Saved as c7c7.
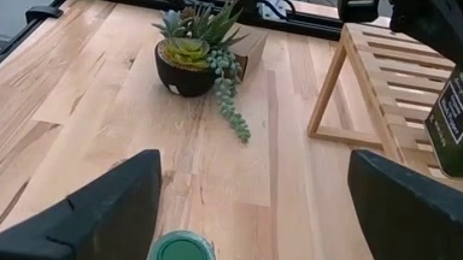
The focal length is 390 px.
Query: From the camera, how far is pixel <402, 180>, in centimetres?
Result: 8.4 cm
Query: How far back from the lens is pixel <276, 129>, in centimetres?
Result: 54.6 cm
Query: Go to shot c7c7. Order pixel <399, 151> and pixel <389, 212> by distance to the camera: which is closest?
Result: Pixel <389, 212>
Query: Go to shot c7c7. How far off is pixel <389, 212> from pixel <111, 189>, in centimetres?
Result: 6.0 cm
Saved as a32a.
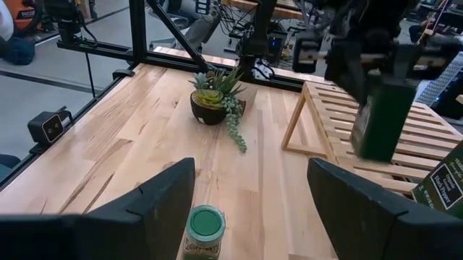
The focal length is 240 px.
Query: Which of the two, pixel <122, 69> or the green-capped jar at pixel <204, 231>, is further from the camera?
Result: Pixel <122, 69>
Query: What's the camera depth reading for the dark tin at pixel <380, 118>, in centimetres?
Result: 23.7 cm
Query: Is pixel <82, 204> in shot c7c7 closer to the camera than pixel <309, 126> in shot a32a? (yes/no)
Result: Yes
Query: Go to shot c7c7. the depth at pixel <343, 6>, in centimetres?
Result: 29.5 cm
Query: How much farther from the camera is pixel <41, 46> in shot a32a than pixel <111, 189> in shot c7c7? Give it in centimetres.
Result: 228.1 cm
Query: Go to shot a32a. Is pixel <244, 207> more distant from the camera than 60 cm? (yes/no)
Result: No
